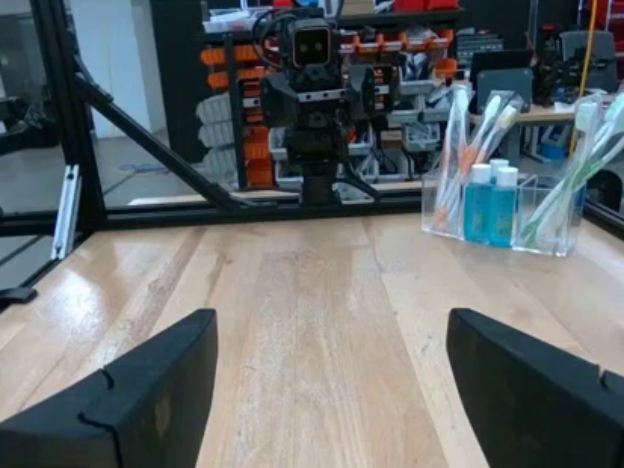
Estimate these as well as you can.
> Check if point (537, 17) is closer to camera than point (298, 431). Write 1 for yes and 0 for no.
0
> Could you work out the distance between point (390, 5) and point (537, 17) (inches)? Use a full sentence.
The actual distance between point (390, 5) and point (537, 17) is close to 95.1 inches.
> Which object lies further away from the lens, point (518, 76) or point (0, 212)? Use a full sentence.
In terms of distance to the camera, between point (518, 76) and point (0, 212) the larger belongs to point (518, 76).
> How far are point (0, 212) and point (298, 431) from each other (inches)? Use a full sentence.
The vector from point (0, 212) to point (298, 431) has a length of 28.0 inches.
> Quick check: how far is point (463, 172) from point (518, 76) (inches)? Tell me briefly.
Going straight from point (463, 172) to point (518, 76) covers 67.5 inches.
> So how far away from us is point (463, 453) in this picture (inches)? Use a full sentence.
The estimated depth of point (463, 453) from the camera is 11.8 inches.
